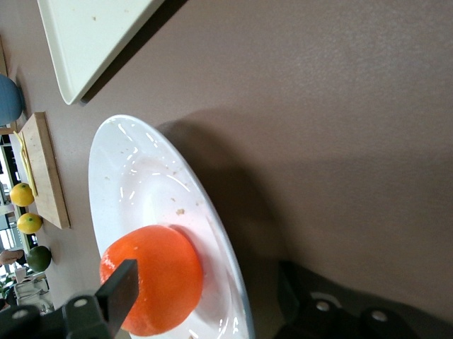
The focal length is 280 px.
[request] If the camera swivels sideways, in which direction, right or left, does the plate at pixel column 141, row 183 get centred before it is lost?
[reply] left
[request] Placing a thin print of this photo face down on a lightbox and looking down through the paper, which side would the plate at pixel column 141, row 183 appear on: left or right?
[reply] right
